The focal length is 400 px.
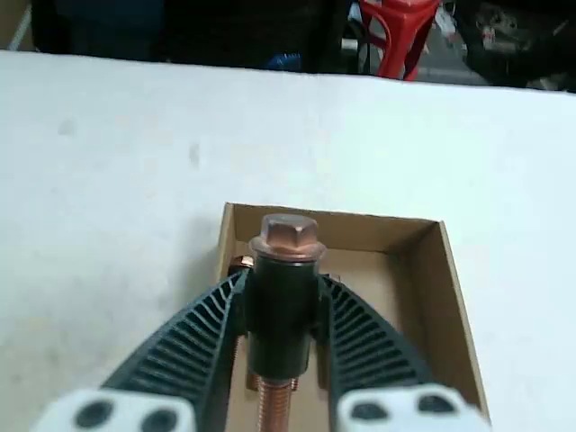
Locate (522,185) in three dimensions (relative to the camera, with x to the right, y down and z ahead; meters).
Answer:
(0.208, -0.028, 0.377)

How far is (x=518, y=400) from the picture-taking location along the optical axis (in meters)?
0.27

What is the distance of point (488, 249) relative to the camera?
13.02 inches

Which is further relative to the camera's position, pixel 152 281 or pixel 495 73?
pixel 495 73

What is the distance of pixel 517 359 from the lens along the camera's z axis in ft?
0.93

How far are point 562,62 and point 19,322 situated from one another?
8.175 ft

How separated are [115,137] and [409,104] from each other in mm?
285

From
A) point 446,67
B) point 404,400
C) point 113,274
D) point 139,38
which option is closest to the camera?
point 404,400

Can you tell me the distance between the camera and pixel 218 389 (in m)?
0.09

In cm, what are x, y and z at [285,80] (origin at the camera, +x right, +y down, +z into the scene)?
(-1.1, -14.0, 41.9)

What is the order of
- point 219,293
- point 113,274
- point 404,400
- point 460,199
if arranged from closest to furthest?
point 404,400, point 219,293, point 113,274, point 460,199

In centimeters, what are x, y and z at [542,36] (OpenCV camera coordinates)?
(132.9, -97.5, 219.7)

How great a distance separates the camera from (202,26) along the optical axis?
63.8 centimetres

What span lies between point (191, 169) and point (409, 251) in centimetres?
18.8

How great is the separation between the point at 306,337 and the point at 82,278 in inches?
8.17

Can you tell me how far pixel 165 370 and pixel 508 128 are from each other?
433 mm

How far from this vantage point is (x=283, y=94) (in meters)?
0.41

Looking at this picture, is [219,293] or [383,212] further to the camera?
[383,212]

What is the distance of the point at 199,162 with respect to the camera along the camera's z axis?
343 millimetres

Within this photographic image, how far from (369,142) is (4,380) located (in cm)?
32.5

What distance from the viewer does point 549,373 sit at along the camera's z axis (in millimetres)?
280

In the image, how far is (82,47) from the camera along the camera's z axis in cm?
47.9

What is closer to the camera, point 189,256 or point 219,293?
point 219,293
